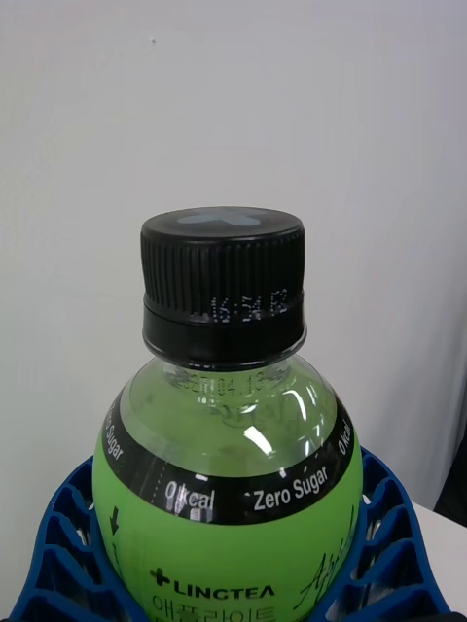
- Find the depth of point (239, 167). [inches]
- The camera is 10.8 inches from point (239, 167).
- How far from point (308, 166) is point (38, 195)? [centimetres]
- About 22.3 centimetres.
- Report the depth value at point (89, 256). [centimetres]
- The depth is 21.1 centimetres.
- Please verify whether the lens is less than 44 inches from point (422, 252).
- Yes
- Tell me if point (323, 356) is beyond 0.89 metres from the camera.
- No
